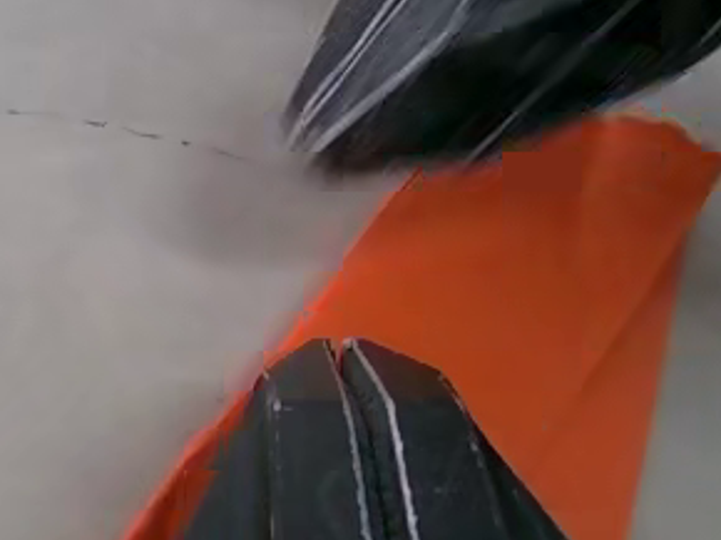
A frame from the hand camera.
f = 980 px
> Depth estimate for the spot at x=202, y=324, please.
Its depth is about 10.5 centimeters.
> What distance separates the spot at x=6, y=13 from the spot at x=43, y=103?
The distance is about 1.7 centimeters.
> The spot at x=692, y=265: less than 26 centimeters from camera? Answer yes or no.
Yes
